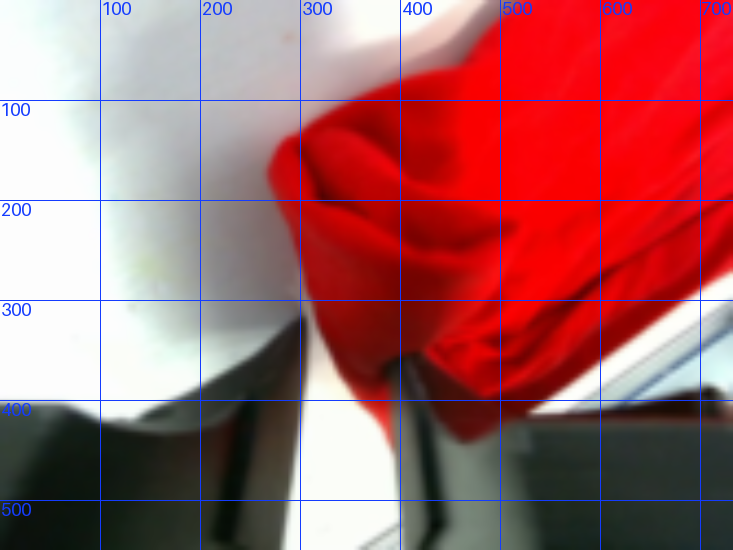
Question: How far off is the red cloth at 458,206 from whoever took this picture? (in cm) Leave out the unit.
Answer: 11.3

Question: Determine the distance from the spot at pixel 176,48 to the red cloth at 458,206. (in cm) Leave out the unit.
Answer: 7.1

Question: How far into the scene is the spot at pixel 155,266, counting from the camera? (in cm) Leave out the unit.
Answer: 11.3

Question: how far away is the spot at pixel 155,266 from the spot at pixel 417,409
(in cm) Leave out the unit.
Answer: 7.5

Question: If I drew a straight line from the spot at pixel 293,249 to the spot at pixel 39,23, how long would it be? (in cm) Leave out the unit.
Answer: 7.4

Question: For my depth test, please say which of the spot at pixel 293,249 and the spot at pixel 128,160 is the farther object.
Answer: spot at pixel 293,249

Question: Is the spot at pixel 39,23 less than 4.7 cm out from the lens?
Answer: No

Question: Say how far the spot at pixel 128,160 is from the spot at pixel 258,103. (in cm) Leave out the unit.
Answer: 3.0

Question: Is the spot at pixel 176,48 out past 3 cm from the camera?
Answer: Yes

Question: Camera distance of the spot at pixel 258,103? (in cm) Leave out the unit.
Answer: 9.9

